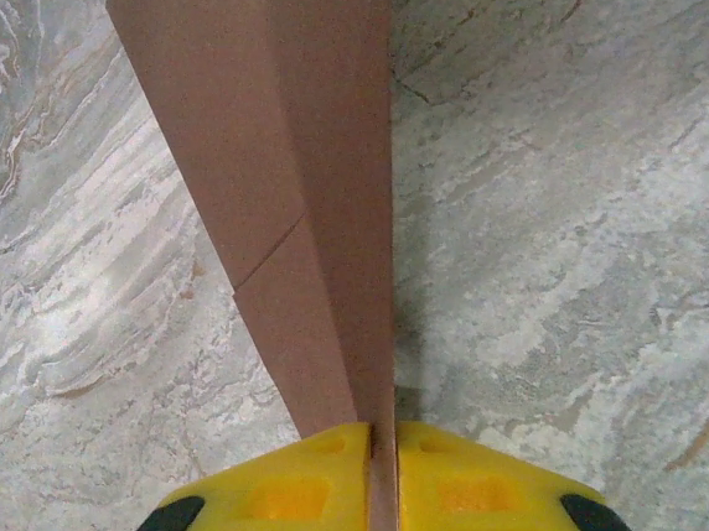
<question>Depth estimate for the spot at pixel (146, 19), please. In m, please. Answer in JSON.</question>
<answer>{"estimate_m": 0.138}</answer>
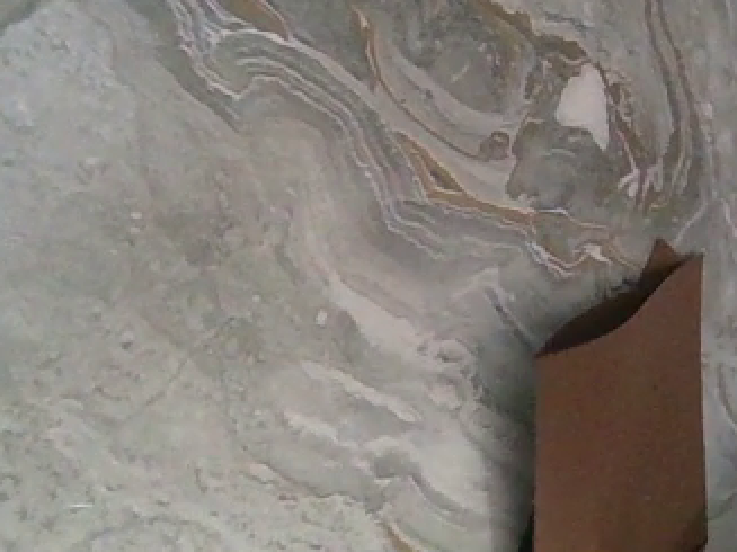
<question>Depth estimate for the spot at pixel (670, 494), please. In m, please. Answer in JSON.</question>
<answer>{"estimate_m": 0.254}</answer>
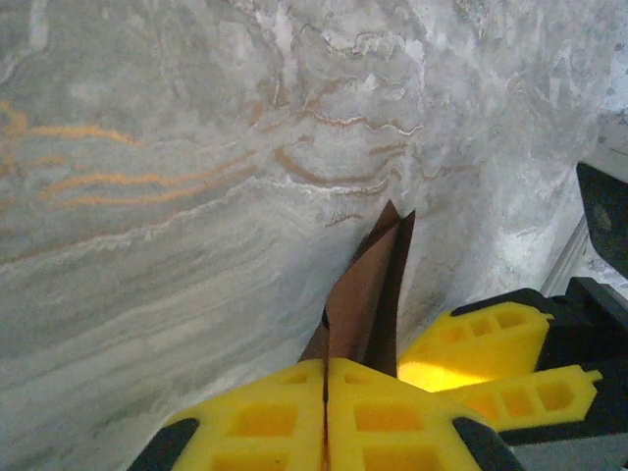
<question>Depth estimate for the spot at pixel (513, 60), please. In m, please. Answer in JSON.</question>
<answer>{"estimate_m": 0.200}</answer>
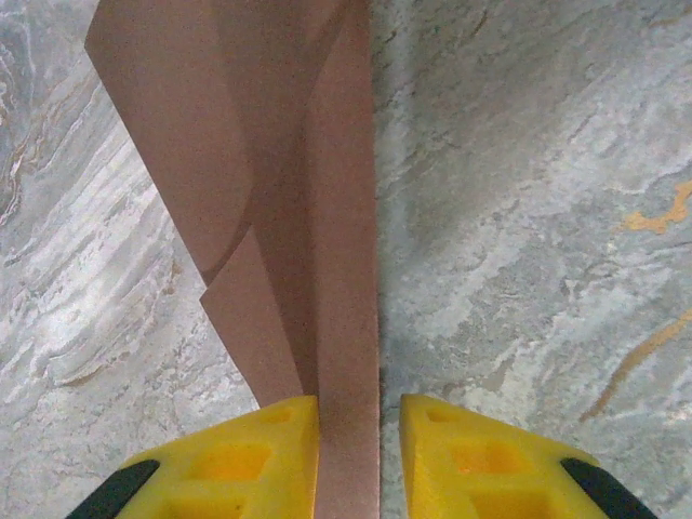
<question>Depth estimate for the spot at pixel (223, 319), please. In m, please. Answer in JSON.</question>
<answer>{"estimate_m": 0.126}</answer>
